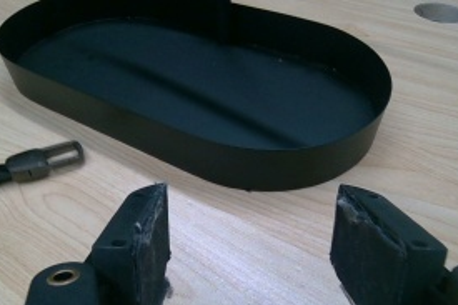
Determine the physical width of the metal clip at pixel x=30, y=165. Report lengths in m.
Roughly 0.015 m.
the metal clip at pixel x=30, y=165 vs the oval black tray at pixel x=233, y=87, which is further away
The oval black tray.
